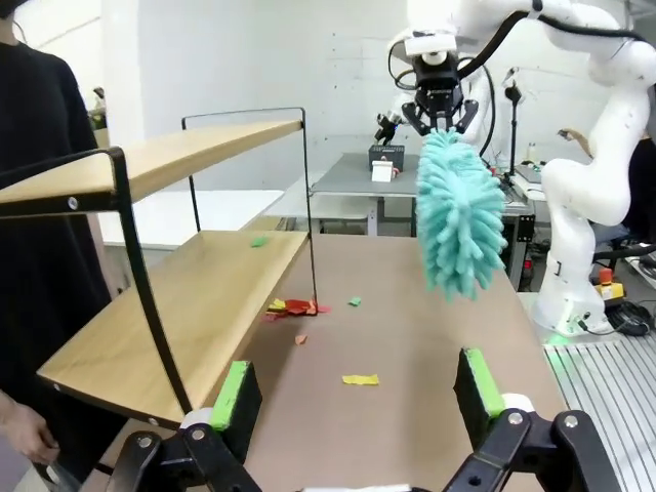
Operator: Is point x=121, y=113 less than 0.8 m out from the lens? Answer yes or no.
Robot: no
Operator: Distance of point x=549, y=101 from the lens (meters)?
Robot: 2.80 m
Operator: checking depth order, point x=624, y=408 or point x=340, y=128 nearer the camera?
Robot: point x=624, y=408
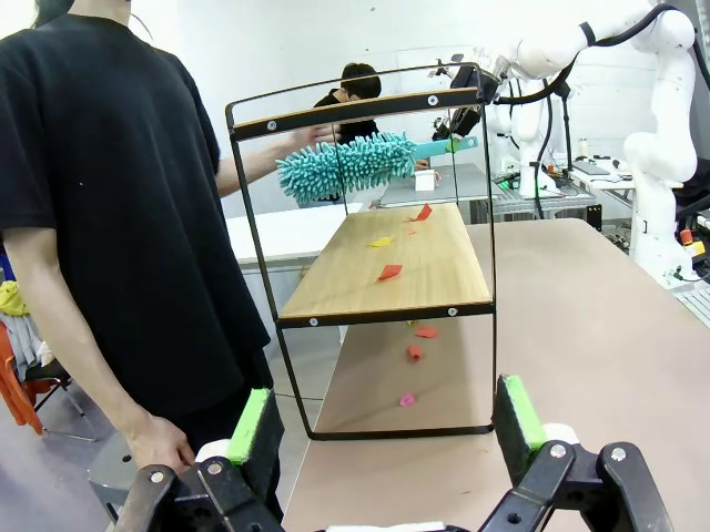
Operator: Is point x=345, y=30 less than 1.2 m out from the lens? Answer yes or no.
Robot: no
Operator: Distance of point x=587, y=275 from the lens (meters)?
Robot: 0.70 m
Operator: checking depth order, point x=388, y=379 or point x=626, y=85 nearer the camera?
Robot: point x=388, y=379
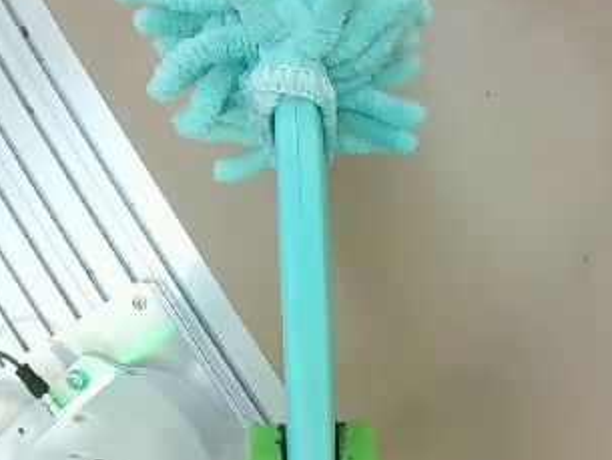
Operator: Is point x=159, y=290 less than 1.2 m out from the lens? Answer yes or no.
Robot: yes
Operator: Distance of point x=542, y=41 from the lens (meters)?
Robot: 0.36 m
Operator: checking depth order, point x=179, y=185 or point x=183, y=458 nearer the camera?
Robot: point x=179, y=185
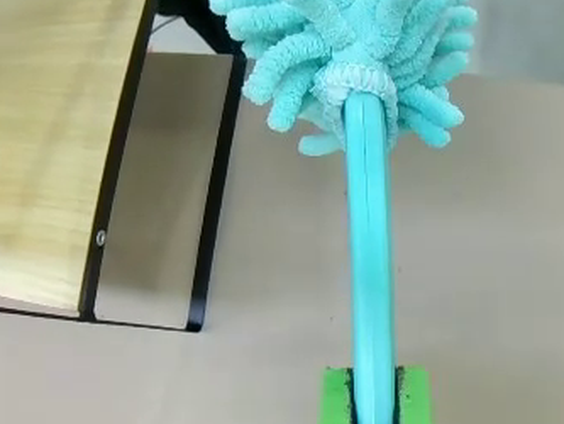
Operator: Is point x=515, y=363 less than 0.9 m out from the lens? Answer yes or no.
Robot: yes
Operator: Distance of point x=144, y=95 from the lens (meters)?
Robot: 0.46 m
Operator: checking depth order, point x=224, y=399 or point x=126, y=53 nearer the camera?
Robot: point x=126, y=53
